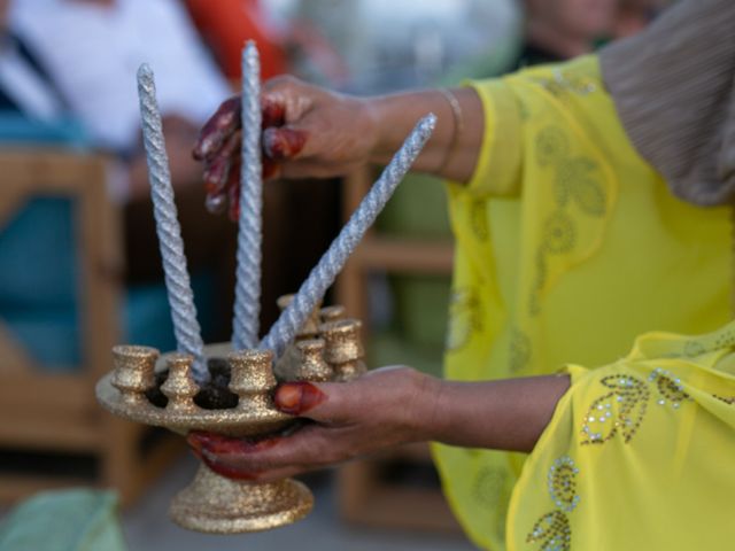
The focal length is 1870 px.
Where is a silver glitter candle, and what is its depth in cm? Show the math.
Location: (168, 226)
Edges: (140, 66), (198, 380)
Size in pixels = √((198 − 140)² + (380 − 66)²) = 319 px
Real size ≈ 24.0 cm
Distance from the camera = focal length × real size ÷ size in pixels = 1870 × 24.0 ÷ 319 = 140.7 cm
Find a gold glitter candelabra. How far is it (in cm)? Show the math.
Location: (230, 414)
Edges: (129, 419), (361, 346)
Size in pixels = √((361 − 129)² + (419 − 346)²) = 243 px
Real size ≈ 17.9 cm
Distance from the camera = focal length × real size ÷ size in pixels = 1870 × 17.9 ÷ 243 = 137.7 cm
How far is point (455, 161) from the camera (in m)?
1.716
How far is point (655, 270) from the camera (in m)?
1.732
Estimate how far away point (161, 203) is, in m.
1.399
